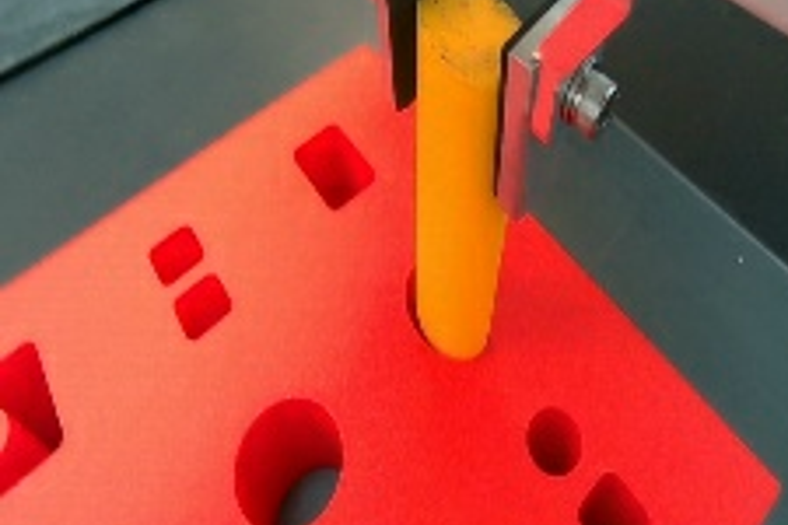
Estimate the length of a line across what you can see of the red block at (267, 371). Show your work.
Physical span ≈ 22.4 cm
Endpoints: (43, 371), (670, 371)
Apparent span = 670 − 43 = 627 px
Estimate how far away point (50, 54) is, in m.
0.359
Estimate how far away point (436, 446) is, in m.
0.181
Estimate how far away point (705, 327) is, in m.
0.255
